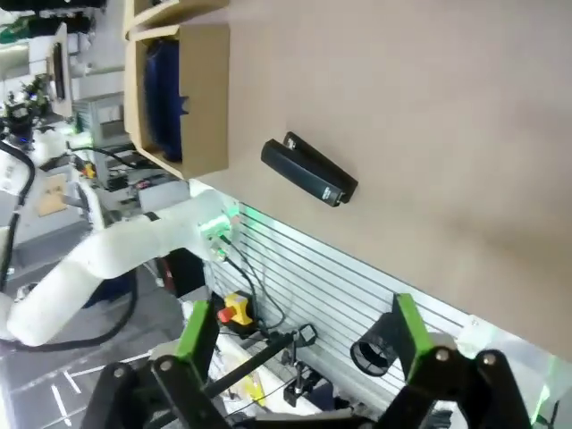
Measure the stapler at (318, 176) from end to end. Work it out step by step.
Real span ~ 11.9 cm
Edges: (268, 140), (349, 198)
Apparent span = sqrt((349 - 268)**2 + (198 - 140)**2) = 100 px
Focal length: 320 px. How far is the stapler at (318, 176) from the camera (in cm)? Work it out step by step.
Distance = focal length * real span / apparent span = 320 * 11.9 / 100 = 38.1 cm
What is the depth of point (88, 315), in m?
2.945
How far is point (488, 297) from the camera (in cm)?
28.6
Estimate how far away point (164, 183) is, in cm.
241.7
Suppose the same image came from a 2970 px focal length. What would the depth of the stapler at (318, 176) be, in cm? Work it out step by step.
Distance = focal length * real span / apparent span = 2970 * 11.9 / 100 = 353.4 cm
